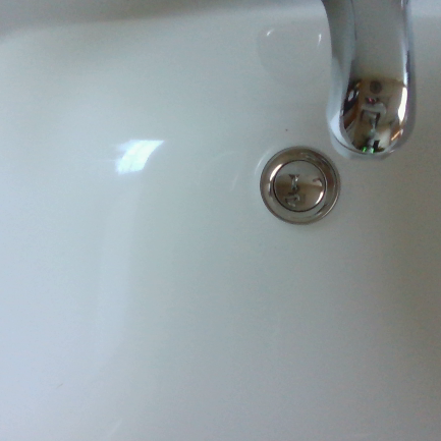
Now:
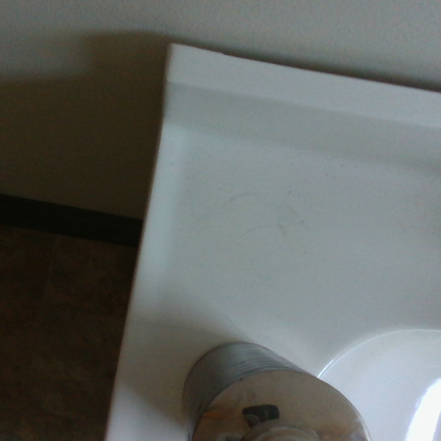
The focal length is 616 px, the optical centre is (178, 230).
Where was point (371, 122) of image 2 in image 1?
out of view
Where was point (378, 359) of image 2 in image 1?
[9, 73]
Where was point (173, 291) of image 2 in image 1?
out of view
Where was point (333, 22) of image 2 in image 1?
out of view
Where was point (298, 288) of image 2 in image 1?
out of view
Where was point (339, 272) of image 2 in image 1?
out of view
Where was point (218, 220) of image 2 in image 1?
out of view
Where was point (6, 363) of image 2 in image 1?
out of view
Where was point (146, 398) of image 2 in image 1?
out of view
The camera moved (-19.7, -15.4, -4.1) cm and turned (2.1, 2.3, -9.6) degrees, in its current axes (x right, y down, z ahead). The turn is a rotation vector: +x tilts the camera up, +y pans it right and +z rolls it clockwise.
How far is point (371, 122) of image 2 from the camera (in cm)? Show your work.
Match in image 1: out of view, so can't triangulate
Depth by eye: about 31.1 cm
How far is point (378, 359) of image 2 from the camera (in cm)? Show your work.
Match in image 1: (9, 73)
Lens distortion: small
Without the rotation = (9, 73) rotated by (-2.1, -2.3, 9.6) degrees = (11, 67)
Shift in x = 11 - 378 = -367 px
Pixels from centre = 11 - 178 = -167 px
Depth = (focal length * move right - pixels from centre * move ahead) / shift = (616 * (-19.7) - (-167) * (-4.1)) / (-367) = (-12135.2 - 684.7) / (-367) = -12819.9 / (-367) = 34.9 cm
